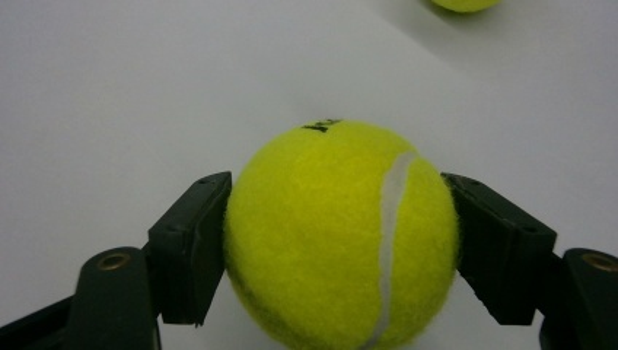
| the fuzzy yellow tennis ball seen at (340, 234) distance to camera (mm) | 65 |
| the spot at (40, 174) z distance from camera (mm) | 161 |
| the spot at (210, 315) distance from the fuzzy yellow tennis ball seen at (340, 234) (mm) | 103 |
| Euclidean the spot at (591, 69)–the spot at (459, 25) (mm) | 81 |
